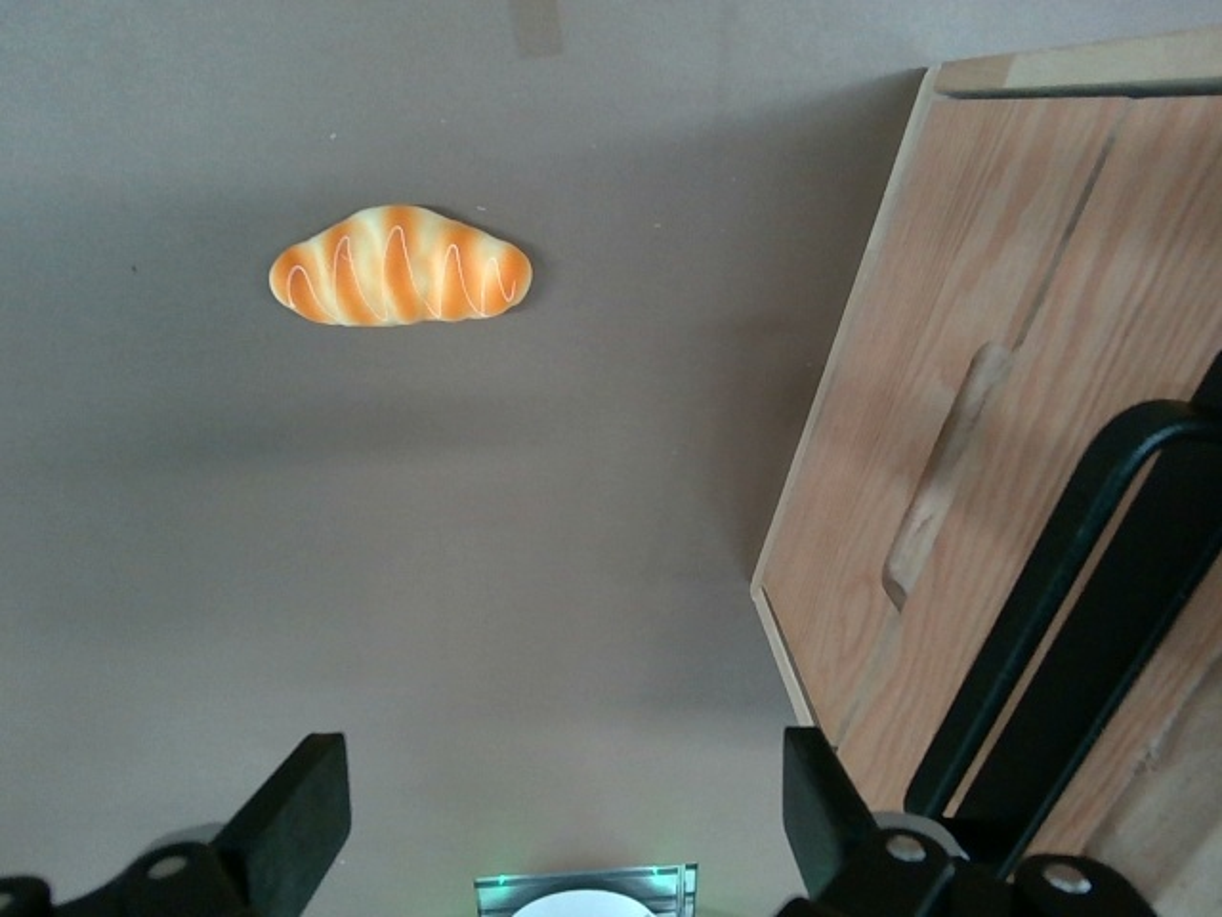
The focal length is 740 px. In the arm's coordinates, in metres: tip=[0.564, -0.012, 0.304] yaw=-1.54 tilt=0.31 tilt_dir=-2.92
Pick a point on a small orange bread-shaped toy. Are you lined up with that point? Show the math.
Small orange bread-shaped toy: pixel (392, 266)
Where the gripper would land: (560, 325)
Error right in the picture ≈ -0.085 m
Error up in the picture ≈ 0.044 m
Picture right, in the arm's axes = (cos(yaw), sin(yaw)) = (cos(-1.54), sin(-1.54)) = (0.031, -1.000)
Picture up, in the arm's axes = (-sin(yaw), cos(yaw)) = (1.000, 0.031)
Move = error right × picture right + error up × picture up = -0.085 × (0.031, -1.000) + 0.044 × (1.000, 0.031) = (0.041, 0.086) m
Target = tip + move = (0.564, -0.012) + (0.041, 0.086) = (0.605, 0.074) m
Length of the move = √(0.041² + 0.086²) = 0.095 m
Lined up (within 0.02 m)? 0.095 ≥ 0.02, so no
